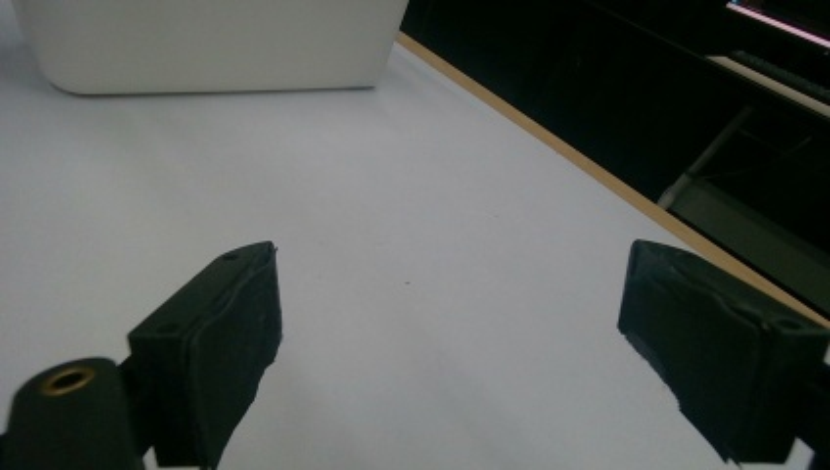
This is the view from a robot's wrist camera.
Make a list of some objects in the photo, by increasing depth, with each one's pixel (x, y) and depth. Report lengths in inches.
- white plastic bin: [81, 46], 9.9 in
- black keyboard: [789, 77], 44.6 in

